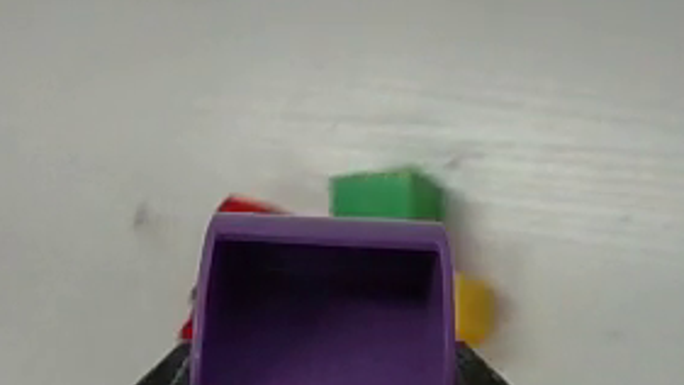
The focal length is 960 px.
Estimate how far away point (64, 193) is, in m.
0.438
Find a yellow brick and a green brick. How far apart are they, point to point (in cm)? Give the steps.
Yellow brick: pixel (478, 286), depth ≈ 32.8 cm
Green brick: pixel (373, 193), depth ≈ 33.2 cm
Difference across the image ≈ 4.7 cm
Depth difference = 33.2 - 32.8 = 0.4 cm
Total distance = √(difference across the image² + depth difference²) = √(4.7² + 0.4²) = 4.7 cm
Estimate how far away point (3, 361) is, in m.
0.439
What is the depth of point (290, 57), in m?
0.394
